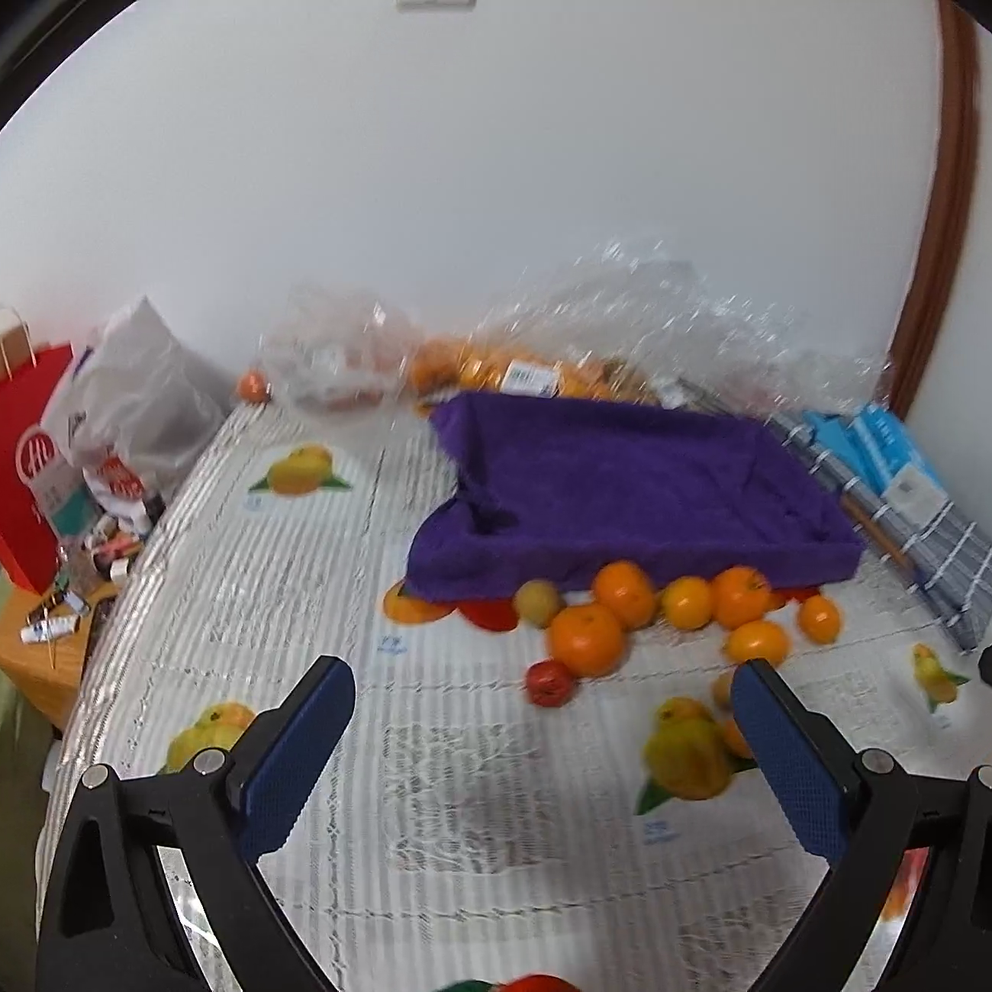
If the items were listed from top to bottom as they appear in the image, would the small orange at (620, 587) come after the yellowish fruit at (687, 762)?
no
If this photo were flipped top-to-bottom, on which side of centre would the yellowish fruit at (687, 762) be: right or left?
right
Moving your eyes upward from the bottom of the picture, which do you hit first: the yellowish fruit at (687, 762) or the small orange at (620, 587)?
the yellowish fruit
